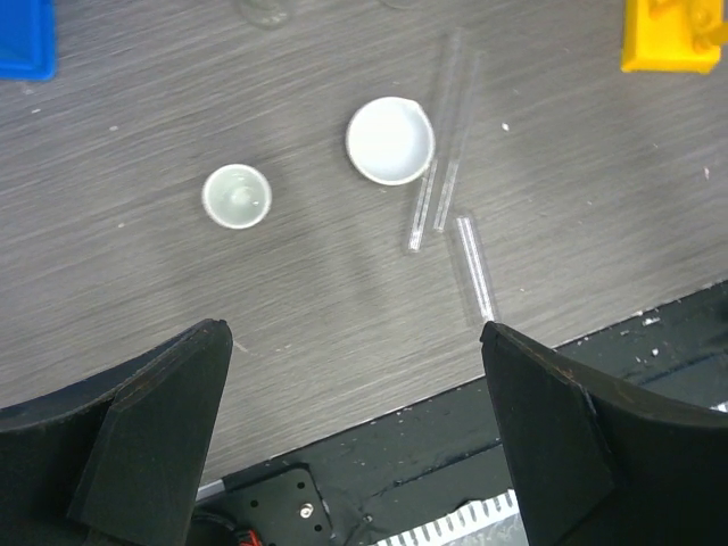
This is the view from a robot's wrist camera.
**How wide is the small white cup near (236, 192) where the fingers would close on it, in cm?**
around 4.8 centimetres

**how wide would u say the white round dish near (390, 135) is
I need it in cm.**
around 6.6 centimetres

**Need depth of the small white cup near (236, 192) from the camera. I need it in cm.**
around 32.8 centimetres

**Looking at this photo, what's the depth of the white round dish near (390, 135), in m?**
around 0.344 metres

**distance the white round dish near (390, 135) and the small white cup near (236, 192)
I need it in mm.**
around 125 millimetres

